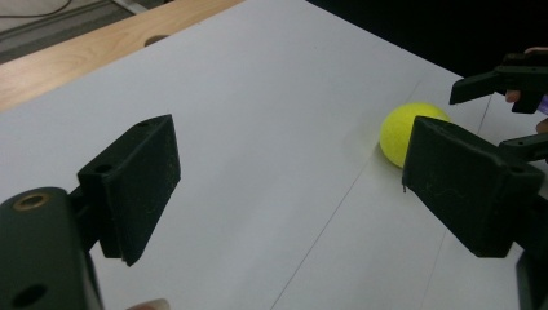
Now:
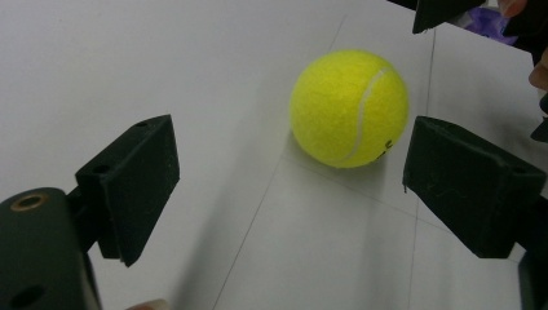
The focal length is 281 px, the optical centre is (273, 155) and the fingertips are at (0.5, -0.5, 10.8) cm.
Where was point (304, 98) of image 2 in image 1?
[392, 124]
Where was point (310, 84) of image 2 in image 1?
[397, 117]
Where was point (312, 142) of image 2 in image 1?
[392, 149]
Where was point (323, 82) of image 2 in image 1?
[405, 116]
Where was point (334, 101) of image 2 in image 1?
[410, 127]
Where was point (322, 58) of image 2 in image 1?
[405, 105]
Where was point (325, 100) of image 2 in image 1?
[404, 125]
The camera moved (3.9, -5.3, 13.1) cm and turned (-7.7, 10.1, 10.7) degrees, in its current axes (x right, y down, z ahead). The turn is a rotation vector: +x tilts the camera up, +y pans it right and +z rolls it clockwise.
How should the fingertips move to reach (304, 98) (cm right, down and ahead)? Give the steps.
Same point in image 1: (392, 124)
Lens distortion: small
Corrected for the turn = (392, 124) rotated by (7.7, -10.1, -10.7) degrees = (329, 71)
Parallax in y = 71 − 98 = -27 px
Pixels from centre = 71 − 155 = -84 px
Depth = (focal length × move down − pixels from centre × move ahead) ÷ parallax = (281 × (-5.3) − (-84) × 13.1) ÷ (-27) = (-1489.3 − (-1100.4)) ÷ (-27) = -388.9 ÷ (-27) = 14.4 cm
Right of the camera = (x − centre x) × depth ÷ focal length = (304 − 273) × 14.4 ÷ 281 = 1.6 cm
Down from the camera = (y − centre y) × depth ÷ focal length = (98 − 155) × 14.4 ÷ 281 = -2.9 cm
From the fingertips = (right, down, depth) − fingertips = (1.6, -2.9, 14.4) − (0.5, -0.5, 10.8) = (1.1, -2.4, 3.6) cm
Would the fingertips close on that exact spot? no
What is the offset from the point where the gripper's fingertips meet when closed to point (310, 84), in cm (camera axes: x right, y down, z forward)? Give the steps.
Same point in image 1: (397, 117)
Lens distortion: small
Corrected for the turn = (397, 117) rotated by (7.7, -10.1, -10.7) degrees = (332, 64)
Parallax in x = 332 − 310 = 22 px
Pixels from centre = 332 − 273 = 59 px
Depth = (focal length × move right − pixels from centre × move ahead) ÷ parallax = (281 × 3.9 − 59 × 13.1) ÷ 22 = (1095.9 − 772.9) ÷ 22 = 323 ÷ 22 = 14.7 cm
Right of the camera = (x − centre x) × depth ÷ focal length = (310 − 273) × 14.7 ÷ 281 = 1.9 cm
Down from the camera = (y − centre y) × depth ÷ focal length = (84 − 155) × 14.7 ÷ 281 = -3.7 cm
From the fingertips = (right, down, depth) − fingertips = (1.9, -3.7, 14.7) − (0.5, -0.5, 10.8) = (1.4, -3.2, 3.9) cm
Would the fingertips close on that exact spot? no
